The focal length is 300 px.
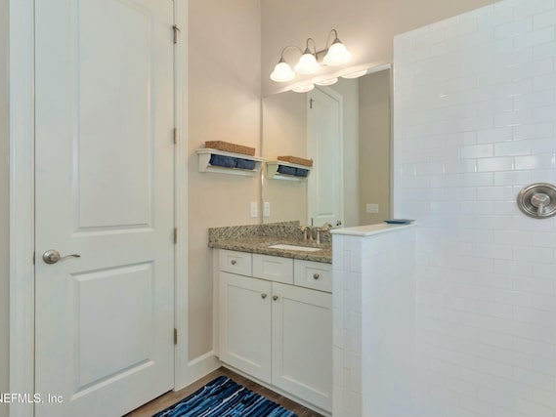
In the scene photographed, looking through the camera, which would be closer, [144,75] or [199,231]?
[144,75]

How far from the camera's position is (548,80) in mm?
1398

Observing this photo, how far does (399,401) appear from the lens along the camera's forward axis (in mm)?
1459

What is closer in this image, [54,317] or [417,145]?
[54,317]

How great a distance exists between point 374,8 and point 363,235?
1.65 meters

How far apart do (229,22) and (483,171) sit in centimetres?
200

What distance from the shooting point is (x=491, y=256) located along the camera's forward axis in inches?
59.8

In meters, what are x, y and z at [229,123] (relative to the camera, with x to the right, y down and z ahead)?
(-0.37, -0.64, 2.26)

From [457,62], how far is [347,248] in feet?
4.03

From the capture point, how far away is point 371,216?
77.4 inches

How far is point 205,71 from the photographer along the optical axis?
208 centimetres

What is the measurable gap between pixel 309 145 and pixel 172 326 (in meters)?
1.60

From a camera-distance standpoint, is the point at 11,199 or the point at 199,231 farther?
the point at 199,231

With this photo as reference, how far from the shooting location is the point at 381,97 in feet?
6.34

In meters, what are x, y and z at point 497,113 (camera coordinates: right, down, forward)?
(1.07, -0.46, 1.50)

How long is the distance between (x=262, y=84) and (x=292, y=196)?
1003mm

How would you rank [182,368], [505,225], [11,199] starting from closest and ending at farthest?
1. [11,199]
2. [505,225]
3. [182,368]

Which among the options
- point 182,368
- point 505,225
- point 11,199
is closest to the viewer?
point 11,199

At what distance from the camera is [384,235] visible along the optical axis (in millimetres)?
1321

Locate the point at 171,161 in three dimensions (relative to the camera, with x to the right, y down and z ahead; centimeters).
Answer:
(-66, -29, 184)

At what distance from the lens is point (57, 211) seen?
1373 mm

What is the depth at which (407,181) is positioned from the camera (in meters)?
1.75

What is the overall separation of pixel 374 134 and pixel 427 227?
67 cm
